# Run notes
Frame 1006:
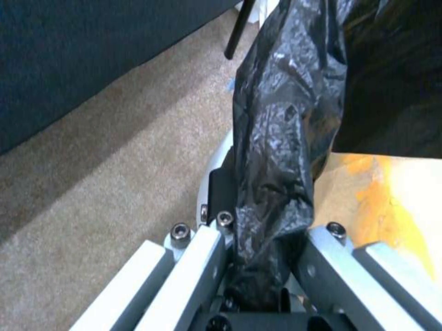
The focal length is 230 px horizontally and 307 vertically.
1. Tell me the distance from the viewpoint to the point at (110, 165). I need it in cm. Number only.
43.3
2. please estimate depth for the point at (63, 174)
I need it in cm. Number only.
40.1
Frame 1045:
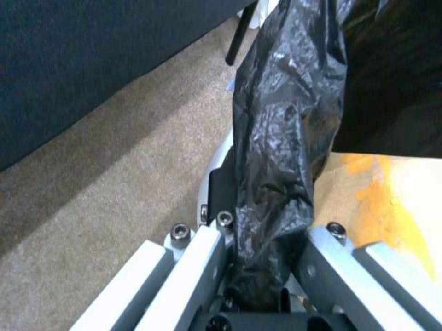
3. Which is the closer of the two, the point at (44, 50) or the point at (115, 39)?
point at (44, 50)
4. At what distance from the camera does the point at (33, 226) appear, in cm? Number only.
36.9
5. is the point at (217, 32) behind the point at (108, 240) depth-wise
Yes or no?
yes
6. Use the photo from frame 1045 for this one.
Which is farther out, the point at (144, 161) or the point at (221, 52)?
point at (221, 52)
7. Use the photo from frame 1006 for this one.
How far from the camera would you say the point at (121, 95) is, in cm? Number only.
48.0
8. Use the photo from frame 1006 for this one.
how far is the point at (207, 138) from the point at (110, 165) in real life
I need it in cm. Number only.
20.8
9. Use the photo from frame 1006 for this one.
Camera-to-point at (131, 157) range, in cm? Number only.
45.2
